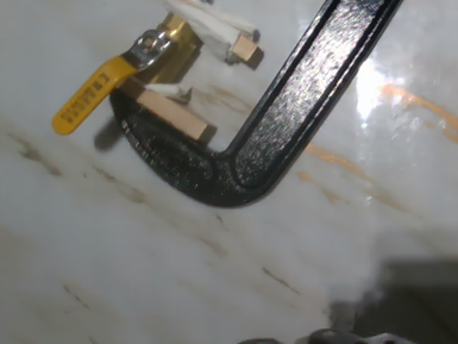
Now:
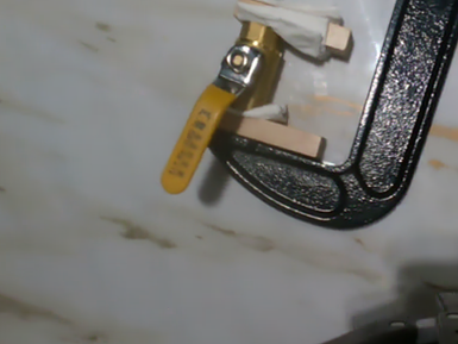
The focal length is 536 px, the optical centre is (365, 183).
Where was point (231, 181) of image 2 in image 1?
[123, 138]
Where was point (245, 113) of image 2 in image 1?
[147, 86]
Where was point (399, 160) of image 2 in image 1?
[270, 162]
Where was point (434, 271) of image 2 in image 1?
[274, 263]
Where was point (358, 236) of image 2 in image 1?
[220, 214]
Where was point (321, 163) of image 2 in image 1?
[203, 146]
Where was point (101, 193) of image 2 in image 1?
[13, 114]
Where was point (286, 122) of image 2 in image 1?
[185, 102]
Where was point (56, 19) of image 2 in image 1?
out of view
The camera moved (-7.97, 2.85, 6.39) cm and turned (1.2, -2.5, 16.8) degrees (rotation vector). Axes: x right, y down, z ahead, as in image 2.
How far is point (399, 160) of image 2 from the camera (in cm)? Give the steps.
In image 1: (270, 162)
Lens distortion: small
Without the rotation = (270, 162) rotated by (-1.2, 2.5, -16.8) degrees = (293, 198)
Parallax in x = 293 - 399 = -106 px
Pixels from centre = 293 - 365 = -72 px
Depth = (focal length * move right - pixels from centre * move ahead) / parallax = (536 * (-7.97) - (-72) * 6.39) / (-106) = (-4271.92 - (-460.08)) / (-106) = -3811.84 / (-106) = 36.0 cm
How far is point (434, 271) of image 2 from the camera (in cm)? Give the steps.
In image 1: (274, 263)
Lens distortion: small
Without the rotation = (274, 263) rotated by (-1.2, 2.5, -16.8) degrees = (326, 293)
Parallax in x = 326 - 434 = -108 px
Pixels from centre = 326 - 365 = -39 px
Depth = (focal length * move right - pixels from centre * move ahead) / parallax = (536 * (-7.97) - (-39) * 6.39) / (-108) = (-4271.92 - (-249.21)) / (-108) = -4022.71 / (-108) = 37.2 cm
